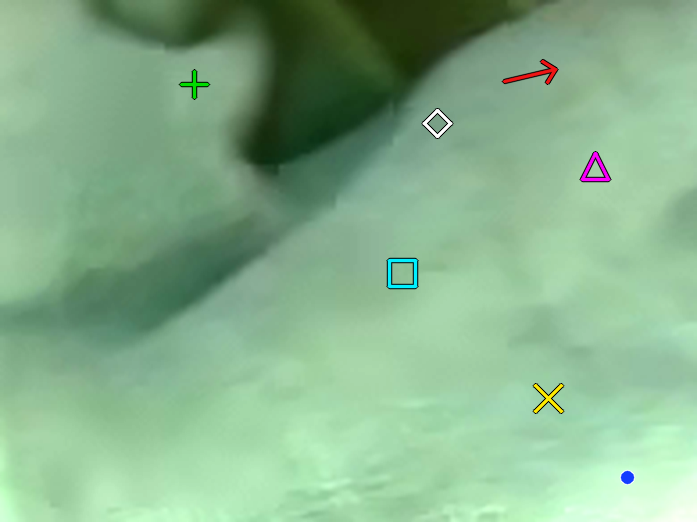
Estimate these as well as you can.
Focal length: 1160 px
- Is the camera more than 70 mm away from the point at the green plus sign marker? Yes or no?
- Yes.
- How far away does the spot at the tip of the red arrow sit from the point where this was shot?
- 157 mm.
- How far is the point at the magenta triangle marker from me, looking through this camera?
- 154 mm.
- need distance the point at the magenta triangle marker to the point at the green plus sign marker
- 53 mm.
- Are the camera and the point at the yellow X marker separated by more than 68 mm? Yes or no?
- Yes.
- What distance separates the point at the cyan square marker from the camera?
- 144 mm.
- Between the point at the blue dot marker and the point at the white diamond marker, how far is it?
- 52 mm.
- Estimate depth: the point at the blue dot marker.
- 149 mm.
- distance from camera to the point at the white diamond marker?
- 155 mm.
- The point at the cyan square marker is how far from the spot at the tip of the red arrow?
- 36 mm.
